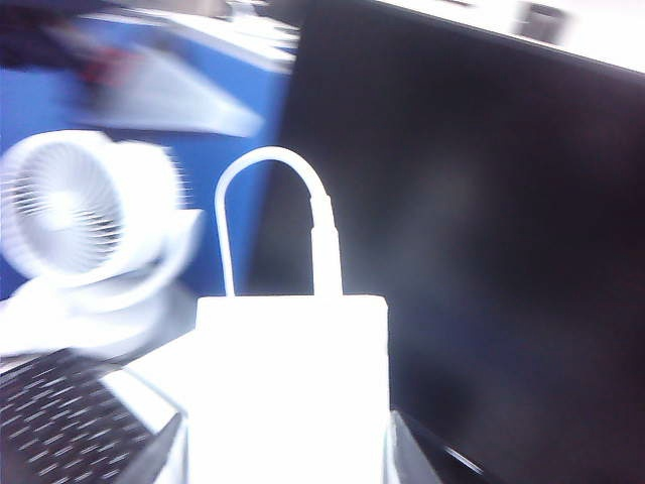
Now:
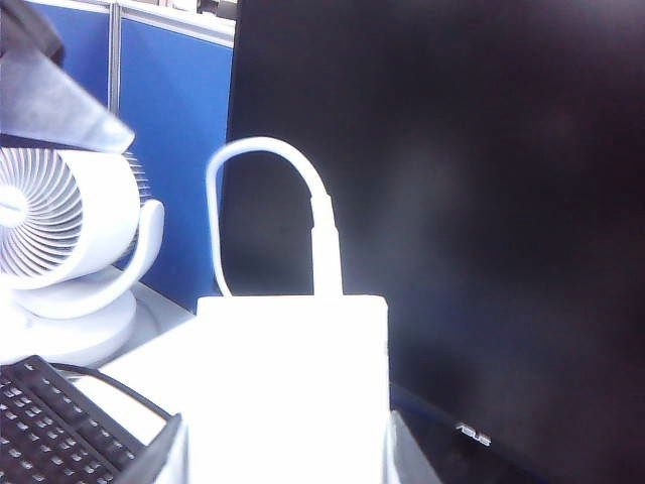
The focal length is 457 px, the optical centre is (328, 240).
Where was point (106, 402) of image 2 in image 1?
[136, 394]
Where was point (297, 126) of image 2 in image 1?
[327, 161]
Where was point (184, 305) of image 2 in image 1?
hidden
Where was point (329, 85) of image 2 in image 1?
[358, 128]
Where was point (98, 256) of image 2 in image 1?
[137, 257]
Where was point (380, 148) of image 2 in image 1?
[401, 190]
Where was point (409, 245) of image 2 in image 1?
[422, 280]
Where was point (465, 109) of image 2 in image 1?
[481, 165]
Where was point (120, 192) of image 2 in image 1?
[160, 201]
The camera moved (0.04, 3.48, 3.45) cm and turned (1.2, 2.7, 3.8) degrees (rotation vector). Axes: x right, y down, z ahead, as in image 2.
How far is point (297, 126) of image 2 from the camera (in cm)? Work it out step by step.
Same point in image 1: (327, 161)
Lens distortion: small
Corrected for the turn = (327, 161) rotated by (-1.2, -2.7, -3.8) degrees = (301, 172)
Shift in y = 172 - 126 = 46 px
Pixels from centre = 172 - 240 = -68 px
Depth = (focal length * move down - pixels from centre * move ahead) / shift = (457 * 3.48 - (-68) * 3.45) / 46 = (1590.36 - (-234.6)) / 46 = 1824.96 / 46 = 39.7 cm
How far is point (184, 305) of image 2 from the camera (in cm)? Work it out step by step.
Same point in image 1: hidden, so can't triangulate
Depth by eye ~ 76.2 cm
